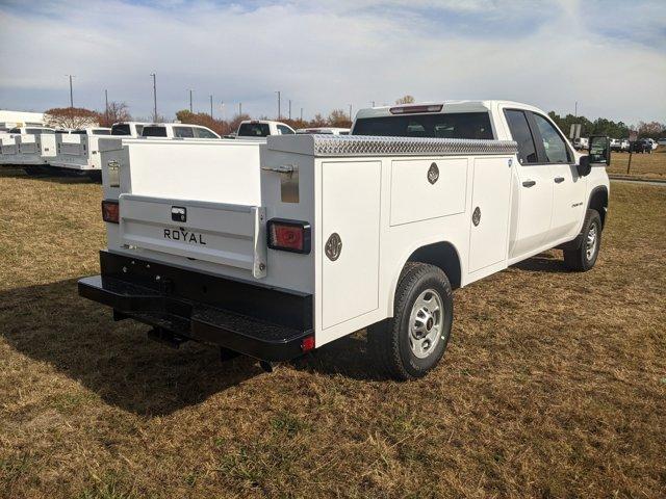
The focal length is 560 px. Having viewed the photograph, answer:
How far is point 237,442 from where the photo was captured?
3229 millimetres

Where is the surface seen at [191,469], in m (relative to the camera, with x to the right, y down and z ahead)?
(-0.74, 1.16, 2.97)

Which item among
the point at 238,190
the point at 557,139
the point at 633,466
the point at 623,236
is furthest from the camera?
the point at 623,236

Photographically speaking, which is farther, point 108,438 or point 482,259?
point 482,259

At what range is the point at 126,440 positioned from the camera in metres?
3.23

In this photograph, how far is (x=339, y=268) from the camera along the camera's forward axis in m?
3.08

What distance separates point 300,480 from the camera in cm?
288

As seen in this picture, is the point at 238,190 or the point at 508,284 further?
the point at 508,284

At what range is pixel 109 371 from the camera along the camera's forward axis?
13.4 feet

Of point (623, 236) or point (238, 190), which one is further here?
point (623, 236)

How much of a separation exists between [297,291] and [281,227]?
354mm

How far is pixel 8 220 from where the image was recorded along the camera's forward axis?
9.49 m

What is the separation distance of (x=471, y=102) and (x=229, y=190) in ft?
7.52

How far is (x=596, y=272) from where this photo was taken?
728 centimetres

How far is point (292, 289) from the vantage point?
9.95ft

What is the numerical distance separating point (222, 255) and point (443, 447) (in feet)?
5.50

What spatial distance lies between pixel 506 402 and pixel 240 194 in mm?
2642

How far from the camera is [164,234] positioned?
365cm

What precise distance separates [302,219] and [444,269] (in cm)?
174

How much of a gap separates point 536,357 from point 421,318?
1193 mm

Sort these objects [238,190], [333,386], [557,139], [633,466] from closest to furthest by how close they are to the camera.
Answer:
[633,466] → [333,386] → [238,190] → [557,139]

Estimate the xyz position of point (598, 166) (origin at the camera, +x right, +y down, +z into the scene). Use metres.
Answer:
(3.29, -1.02, 6.98)

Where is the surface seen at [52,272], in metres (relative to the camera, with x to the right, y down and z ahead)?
(-3.30, 0.28, 6.65)
